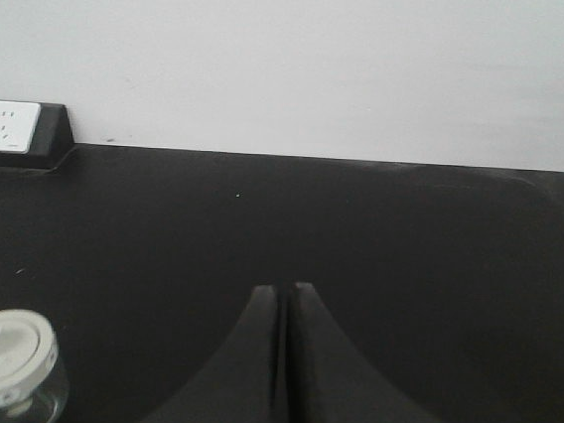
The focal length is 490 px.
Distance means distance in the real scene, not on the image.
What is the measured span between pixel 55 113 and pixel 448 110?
23.76 inches

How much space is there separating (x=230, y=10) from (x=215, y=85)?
11.4 centimetres

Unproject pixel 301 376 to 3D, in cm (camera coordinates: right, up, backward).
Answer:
(0.3, -2.9, -8.5)

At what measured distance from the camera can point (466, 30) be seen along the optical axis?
2.242 ft

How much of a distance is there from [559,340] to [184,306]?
38.6 centimetres

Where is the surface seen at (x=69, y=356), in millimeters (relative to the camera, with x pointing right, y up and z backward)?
(-197, -135, -460)

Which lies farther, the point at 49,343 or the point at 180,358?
the point at 180,358

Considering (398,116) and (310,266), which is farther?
(398,116)

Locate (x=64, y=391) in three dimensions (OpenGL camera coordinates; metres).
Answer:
(-0.176, -0.146, -0.402)

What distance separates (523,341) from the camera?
0.502m

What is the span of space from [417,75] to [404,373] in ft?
1.472

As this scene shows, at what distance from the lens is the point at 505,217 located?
0.685m

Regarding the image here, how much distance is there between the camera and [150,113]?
772 millimetres

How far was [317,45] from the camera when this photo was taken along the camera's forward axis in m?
0.702

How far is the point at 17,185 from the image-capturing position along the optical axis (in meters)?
0.694

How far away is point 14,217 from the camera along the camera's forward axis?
0.630 meters

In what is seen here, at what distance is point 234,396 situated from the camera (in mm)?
74

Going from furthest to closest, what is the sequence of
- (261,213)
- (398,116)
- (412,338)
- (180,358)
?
(398,116) > (261,213) > (412,338) > (180,358)

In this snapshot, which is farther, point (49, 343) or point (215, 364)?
point (49, 343)

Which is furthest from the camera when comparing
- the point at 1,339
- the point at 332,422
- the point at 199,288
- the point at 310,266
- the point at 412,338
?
the point at 310,266

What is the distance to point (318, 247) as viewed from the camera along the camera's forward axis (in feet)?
1.996

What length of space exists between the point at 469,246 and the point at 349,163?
24.1cm

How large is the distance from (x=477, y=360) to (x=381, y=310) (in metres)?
0.102
